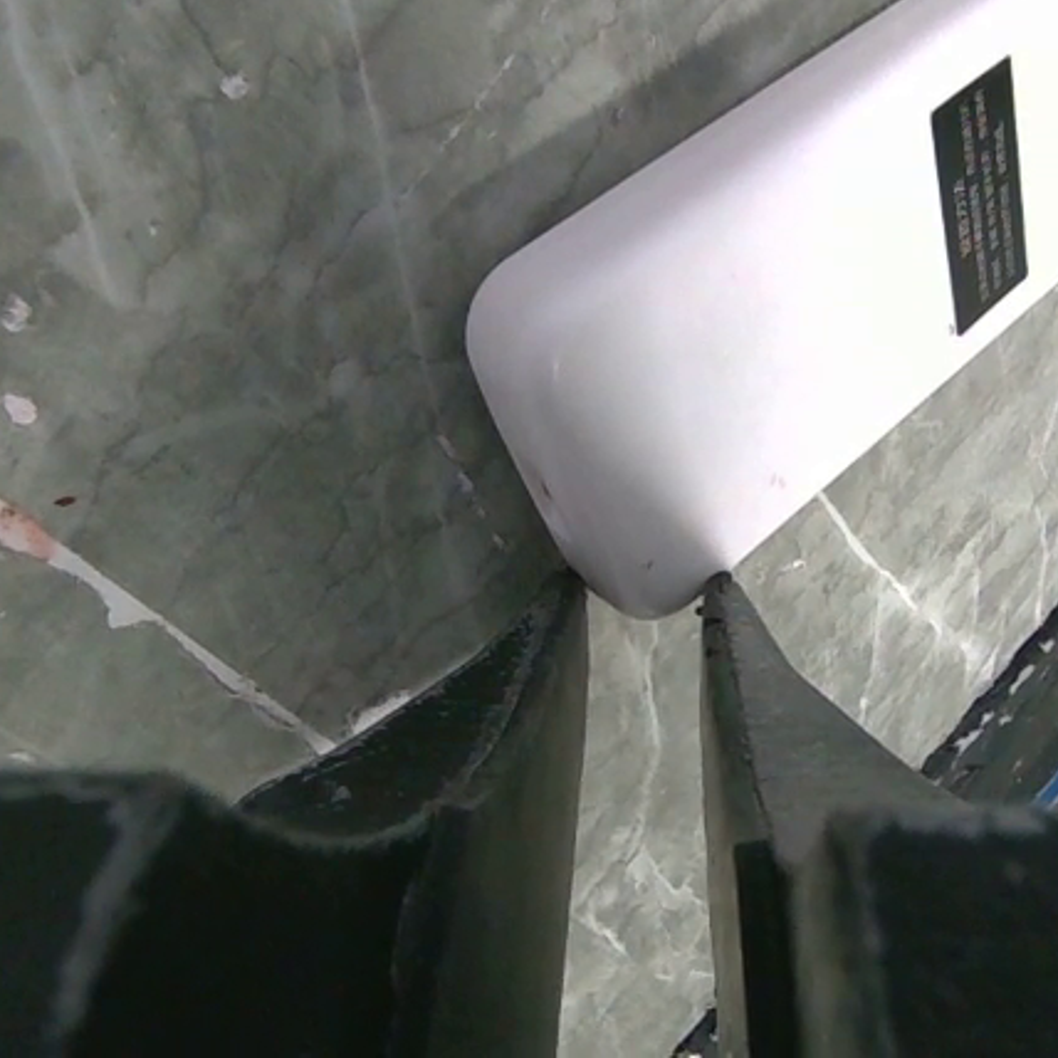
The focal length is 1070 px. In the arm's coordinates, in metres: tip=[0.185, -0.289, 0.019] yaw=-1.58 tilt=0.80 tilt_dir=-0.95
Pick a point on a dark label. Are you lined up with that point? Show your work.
Dark label: pixel (975, 119)
Going straight down, the gripper lands at: (648, 596)
Offset right in the picture ~ 0.046 m
Offset up in the picture ~ 0.061 m
Picture right, in the arm's axes = (cos(yaw), sin(yaw)) = (cos(-1.58), sin(-1.58)) = (-0.009, -1.000)
Picture up, in the arm's axes = (-sin(yaw), cos(yaw)) = (1.000, -0.009)
Move = offset right * picture right + offset up * picture up = 0.046 * (-0.009, -1.000) + 0.061 * (1.000, -0.009) = (0.061, -0.047) m
Goal = tip + move = (0.185, -0.289) + (0.061, -0.047) = (0.246, -0.336) m
Distance to move = sqrt(0.061**2 + (-0.047)**2) = 0.077 m
Lined up (within 0.02 m)? 0.077 >= 0.02, so no
